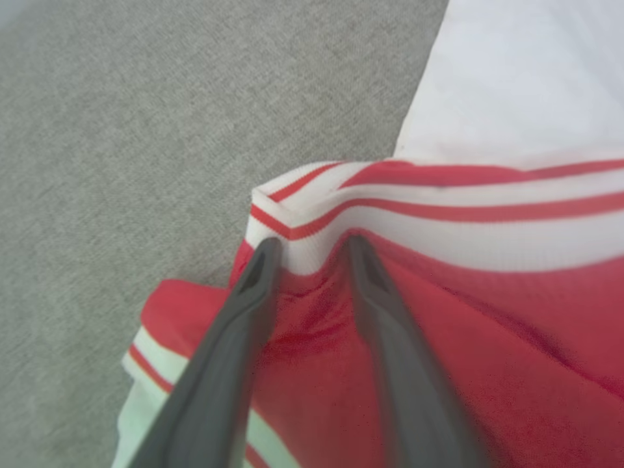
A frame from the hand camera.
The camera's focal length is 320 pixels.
The spot at <86, 436> — depth? Report lengths in cm. Return JSON.
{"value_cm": 10.5}
What depth does the camera see the spot at <173, 207> at? Report lengths in cm. Return JSON.
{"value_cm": 11.4}
How far is the spot at <113, 348> from me, looking through this camera? Report lengths in cm. Return JSON.
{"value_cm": 10.8}
Estimate the true distance between the spot at <86, 436> and the spot at <173, 207>. Report lengths in cm. Return JSON.
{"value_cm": 8.0}
distance from camera to the spot at <316, 86>? Report lengths in cm. Return JSON.
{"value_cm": 11.3}
What is the distance between the camera and the spot at <576, 212>? Report lengths in cm. Return JSON.
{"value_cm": 8.8}
I'm wondering how far the spot at <576, 212> is from the spot at <289, 84>. Report lengths in cm. Return JSON.
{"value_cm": 10.2}
So how far away from us is the spot at <394, 184> in this picture? Report lengths in cm. Return JSON.
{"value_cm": 9.9}
